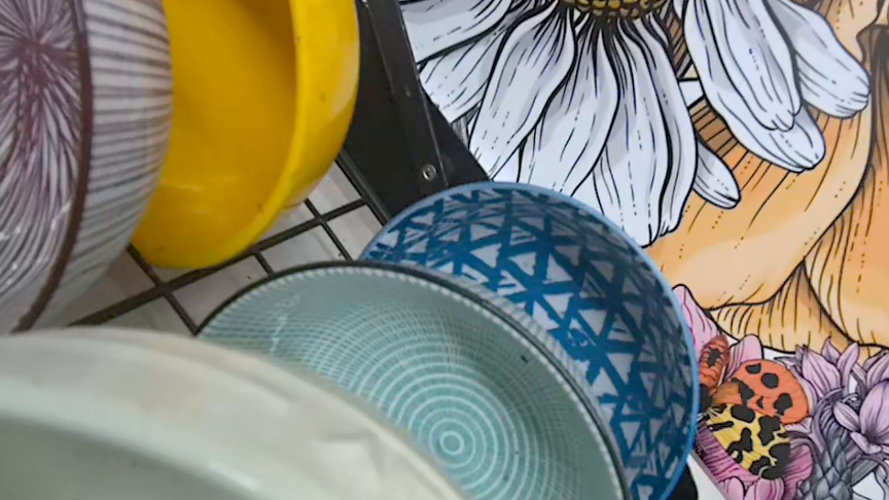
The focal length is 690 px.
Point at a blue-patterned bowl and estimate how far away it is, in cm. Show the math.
Location: (610, 304)
Opposite edges: (439, 194), (691, 435)
Size in pixels = sqrt((691 - 439)^2 + (435 - 194)^2) = 349 px
Real size ≈ 10.0 cm
Distance = focal length * real size / size in pixels = 690 * 10.0 / 349 = 19.8 cm
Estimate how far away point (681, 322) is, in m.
0.197
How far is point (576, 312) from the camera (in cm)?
21.4
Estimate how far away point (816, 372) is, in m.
0.448
